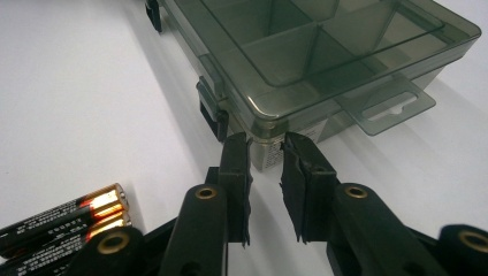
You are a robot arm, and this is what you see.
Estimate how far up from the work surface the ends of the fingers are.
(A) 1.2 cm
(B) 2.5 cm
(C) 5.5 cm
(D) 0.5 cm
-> B
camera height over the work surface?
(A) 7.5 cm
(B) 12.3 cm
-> B
